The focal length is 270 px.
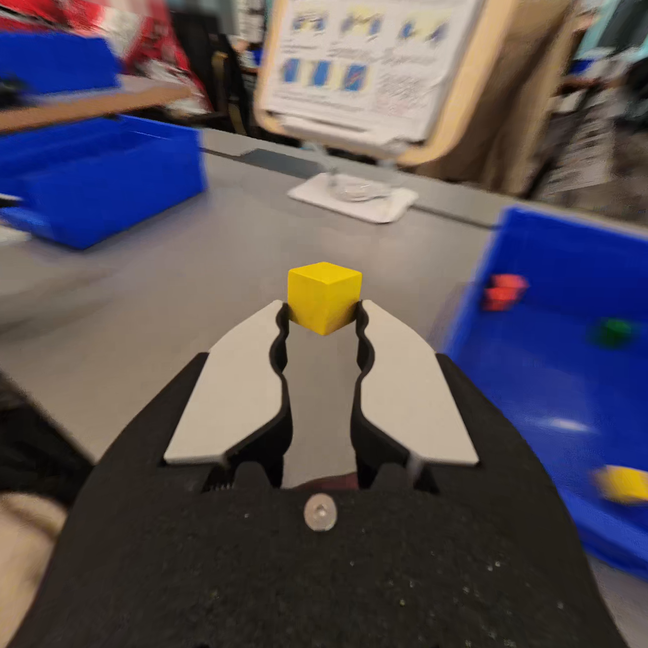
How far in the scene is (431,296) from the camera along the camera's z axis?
0.364 metres

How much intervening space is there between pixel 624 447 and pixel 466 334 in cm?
15.7

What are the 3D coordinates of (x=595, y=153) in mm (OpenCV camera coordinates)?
(1635, -1025, 1637)

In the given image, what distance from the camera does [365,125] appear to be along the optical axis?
398mm

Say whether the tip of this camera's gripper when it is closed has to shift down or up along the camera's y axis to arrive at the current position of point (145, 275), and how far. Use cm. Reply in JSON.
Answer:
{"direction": "up", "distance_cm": 5.7}

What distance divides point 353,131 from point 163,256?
1.113ft

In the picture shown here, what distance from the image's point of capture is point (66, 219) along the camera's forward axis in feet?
1.207

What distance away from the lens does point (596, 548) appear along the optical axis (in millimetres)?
176

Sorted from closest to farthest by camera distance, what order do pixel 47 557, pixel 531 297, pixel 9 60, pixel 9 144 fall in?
1. pixel 47 557
2. pixel 531 297
3. pixel 9 144
4. pixel 9 60

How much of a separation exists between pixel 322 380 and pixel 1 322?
1.208 ft

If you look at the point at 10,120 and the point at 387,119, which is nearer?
the point at 387,119

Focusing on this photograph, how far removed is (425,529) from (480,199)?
2.250 ft

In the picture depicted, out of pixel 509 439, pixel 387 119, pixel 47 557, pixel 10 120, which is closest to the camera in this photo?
pixel 509 439

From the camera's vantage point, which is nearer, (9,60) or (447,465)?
(447,465)

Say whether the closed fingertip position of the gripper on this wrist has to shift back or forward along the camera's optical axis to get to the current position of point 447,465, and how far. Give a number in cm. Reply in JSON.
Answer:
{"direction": "back", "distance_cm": 8.2}

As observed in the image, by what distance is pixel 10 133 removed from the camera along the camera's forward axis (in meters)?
0.576

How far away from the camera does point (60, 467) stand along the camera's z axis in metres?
0.321

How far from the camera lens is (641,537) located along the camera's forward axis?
0.154m

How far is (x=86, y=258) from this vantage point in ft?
1.289

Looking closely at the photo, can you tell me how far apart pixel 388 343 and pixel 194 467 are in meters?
0.069

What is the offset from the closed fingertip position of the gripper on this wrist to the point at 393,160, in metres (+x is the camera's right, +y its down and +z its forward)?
(0.103, -0.231, 0.257)

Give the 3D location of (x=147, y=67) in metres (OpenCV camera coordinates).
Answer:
(-0.723, -1.051, 1.115)

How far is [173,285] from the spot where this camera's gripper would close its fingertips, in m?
0.297

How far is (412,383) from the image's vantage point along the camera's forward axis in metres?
0.081

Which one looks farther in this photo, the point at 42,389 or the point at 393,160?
the point at 393,160

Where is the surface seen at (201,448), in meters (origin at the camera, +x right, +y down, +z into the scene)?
(-0.029, 0.029, 0.064)

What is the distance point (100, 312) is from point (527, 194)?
190.7 centimetres
